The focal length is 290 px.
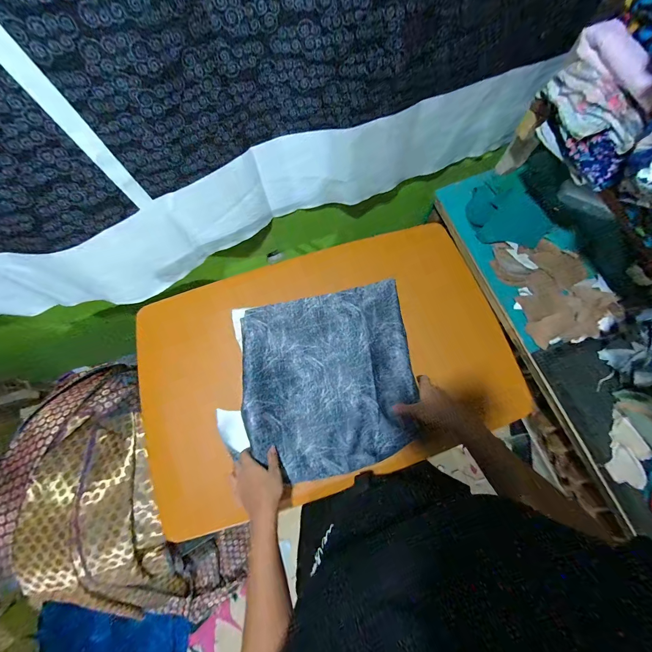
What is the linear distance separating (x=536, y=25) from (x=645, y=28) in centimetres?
19.3

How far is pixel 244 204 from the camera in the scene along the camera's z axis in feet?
2.358

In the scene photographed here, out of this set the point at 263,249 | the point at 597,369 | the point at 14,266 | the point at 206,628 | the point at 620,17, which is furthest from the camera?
the point at 206,628

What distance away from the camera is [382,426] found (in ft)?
1.717

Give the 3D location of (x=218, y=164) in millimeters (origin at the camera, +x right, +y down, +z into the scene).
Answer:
(-211, -319, 579)

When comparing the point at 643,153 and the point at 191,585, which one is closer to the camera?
the point at 643,153

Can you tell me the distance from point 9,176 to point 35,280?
0.355 m

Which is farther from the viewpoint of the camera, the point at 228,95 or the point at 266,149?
the point at 266,149

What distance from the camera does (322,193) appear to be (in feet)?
2.608

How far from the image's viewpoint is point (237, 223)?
2.464ft

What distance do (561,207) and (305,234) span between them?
2.508 feet

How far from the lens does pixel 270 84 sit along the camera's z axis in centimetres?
49.8

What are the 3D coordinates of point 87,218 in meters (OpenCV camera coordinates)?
(-0.416, -0.188, 0.512)

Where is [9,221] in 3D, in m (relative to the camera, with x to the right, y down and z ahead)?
(-0.504, -0.167, 0.468)

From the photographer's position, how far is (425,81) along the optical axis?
1.931 feet

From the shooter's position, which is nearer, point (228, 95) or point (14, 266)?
point (228, 95)

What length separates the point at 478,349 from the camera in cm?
65.5

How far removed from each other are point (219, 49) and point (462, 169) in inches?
29.19

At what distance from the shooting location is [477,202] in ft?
2.727

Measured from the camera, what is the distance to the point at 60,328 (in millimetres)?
1188

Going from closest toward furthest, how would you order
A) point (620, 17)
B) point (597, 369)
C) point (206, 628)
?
point (620, 17) < point (597, 369) < point (206, 628)

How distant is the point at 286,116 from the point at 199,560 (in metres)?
1.379

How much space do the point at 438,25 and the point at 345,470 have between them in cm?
78.5
